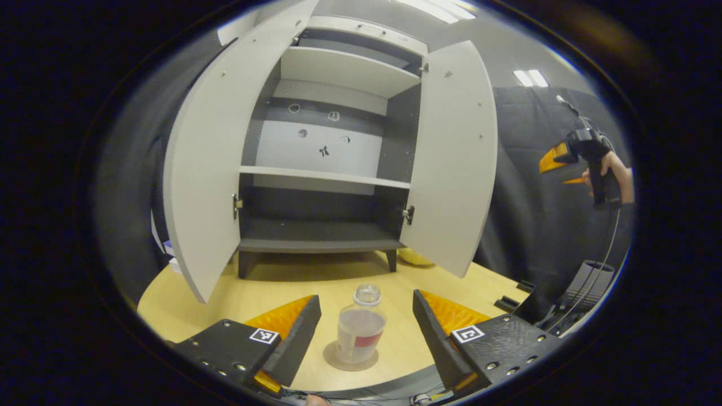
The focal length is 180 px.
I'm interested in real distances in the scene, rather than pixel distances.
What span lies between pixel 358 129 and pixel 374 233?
1.535ft

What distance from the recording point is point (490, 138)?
0.278 m

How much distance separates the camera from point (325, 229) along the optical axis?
1.851ft

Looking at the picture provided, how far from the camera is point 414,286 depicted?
467 millimetres

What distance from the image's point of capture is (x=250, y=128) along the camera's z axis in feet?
1.177

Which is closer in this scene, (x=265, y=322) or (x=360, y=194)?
(x=265, y=322)

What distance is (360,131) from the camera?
0.683m

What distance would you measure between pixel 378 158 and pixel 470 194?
19.03 inches

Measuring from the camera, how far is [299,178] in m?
0.609

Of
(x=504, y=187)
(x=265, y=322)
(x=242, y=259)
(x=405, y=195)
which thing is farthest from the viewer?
(x=504, y=187)

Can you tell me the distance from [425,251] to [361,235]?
0.679 ft

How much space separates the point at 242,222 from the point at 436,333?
48.8 cm

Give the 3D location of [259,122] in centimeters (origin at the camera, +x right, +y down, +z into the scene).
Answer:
(-32.2, -29.8, 44.7)

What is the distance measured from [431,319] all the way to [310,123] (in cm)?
71.5

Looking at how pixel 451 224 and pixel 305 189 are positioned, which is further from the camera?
pixel 305 189

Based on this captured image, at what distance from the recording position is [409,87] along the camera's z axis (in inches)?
21.51

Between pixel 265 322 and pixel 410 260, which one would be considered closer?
pixel 265 322

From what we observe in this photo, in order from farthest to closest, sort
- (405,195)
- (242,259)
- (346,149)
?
(346,149)
(405,195)
(242,259)

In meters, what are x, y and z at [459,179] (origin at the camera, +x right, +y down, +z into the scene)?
(0.227, -0.068, 0.366)

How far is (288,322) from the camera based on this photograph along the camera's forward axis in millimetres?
89

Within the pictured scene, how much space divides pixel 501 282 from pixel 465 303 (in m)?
0.255

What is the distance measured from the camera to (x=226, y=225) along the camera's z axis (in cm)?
26.7

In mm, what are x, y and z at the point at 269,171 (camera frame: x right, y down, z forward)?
(-193, -82, 342)
